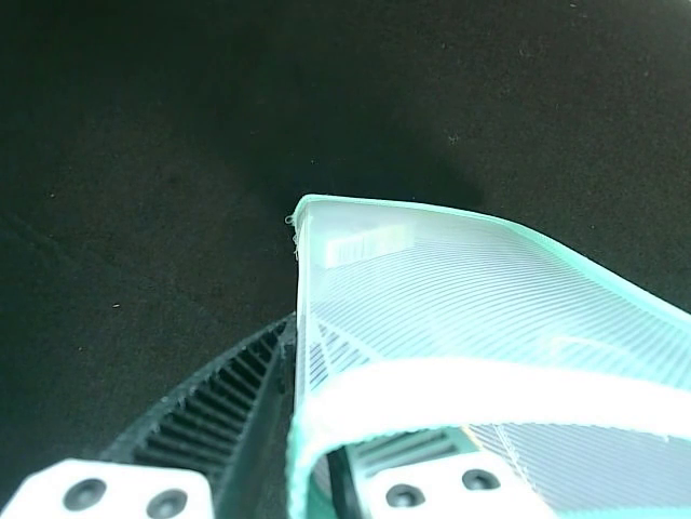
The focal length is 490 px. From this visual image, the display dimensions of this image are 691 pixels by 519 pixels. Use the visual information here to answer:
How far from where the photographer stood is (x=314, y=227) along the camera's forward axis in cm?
20.2

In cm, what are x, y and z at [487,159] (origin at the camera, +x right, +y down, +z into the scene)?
(7.1, -4.3, 22.8)

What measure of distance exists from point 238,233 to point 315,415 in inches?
5.57

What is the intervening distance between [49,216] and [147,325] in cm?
6.3

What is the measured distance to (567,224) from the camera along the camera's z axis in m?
0.238

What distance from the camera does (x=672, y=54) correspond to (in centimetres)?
22.7

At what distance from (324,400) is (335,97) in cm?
15.4

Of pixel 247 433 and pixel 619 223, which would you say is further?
pixel 619 223

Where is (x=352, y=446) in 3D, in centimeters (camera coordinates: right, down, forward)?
(0.3, 3.4, 8.8)

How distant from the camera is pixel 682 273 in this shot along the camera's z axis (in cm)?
25.0

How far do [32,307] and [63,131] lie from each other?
79mm

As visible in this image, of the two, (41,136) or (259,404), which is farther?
(41,136)

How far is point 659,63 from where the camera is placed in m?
0.227

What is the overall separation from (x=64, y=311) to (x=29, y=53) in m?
0.110

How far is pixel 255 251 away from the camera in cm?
22.5

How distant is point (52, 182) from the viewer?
211 millimetres

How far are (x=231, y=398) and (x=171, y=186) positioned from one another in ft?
0.447

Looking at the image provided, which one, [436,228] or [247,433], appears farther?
[436,228]

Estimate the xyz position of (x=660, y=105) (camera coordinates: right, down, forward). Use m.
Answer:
(0.153, -0.069, 0.231)

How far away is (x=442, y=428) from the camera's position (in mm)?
91

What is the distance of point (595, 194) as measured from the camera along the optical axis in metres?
0.236
